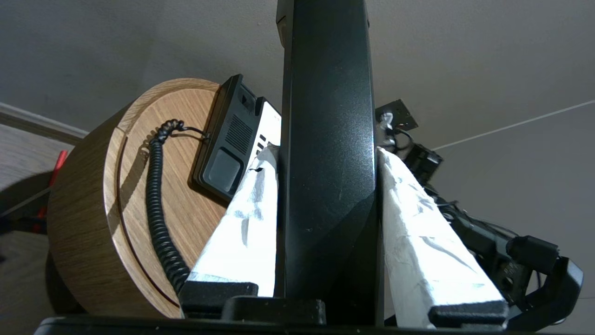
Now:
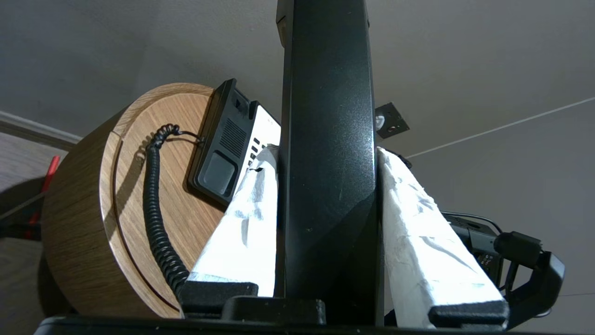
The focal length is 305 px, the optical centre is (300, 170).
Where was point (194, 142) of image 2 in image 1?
[199, 138]
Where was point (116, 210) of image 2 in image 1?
[120, 206]
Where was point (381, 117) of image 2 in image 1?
[389, 114]
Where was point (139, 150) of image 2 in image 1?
[143, 145]
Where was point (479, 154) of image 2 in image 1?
[489, 153]
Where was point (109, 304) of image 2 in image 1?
[113, 300]
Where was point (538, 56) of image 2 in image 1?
[554, 52]
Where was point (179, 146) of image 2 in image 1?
[184, 142]
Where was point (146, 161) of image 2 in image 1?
[150, 156]
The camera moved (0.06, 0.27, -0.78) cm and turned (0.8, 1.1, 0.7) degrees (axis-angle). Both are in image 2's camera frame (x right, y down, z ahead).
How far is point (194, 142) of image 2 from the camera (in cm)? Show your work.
Same point in image 1: (199, 138)
Lens distortion: small
Corrected for the turn = (199, 138) rotated by (-0.8, -1.1, -0.7) degrees = (192, 143)
Disparity in x = 192 - 194 = -2 px, too small to triangulate
Estimated depth ≈ 46.3 cm
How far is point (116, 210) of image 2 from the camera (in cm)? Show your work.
Same point in image 1: (120, 206)
Lens distortion: small
Corrected for the turn = (120, 206) rotated by (-0.8, -1.1, -0.7) degrees = (112, 213)
Disparity in x = 112 - 116 = -4 px, too small to triangulate
Estimated depth ≈ 34.0 cm
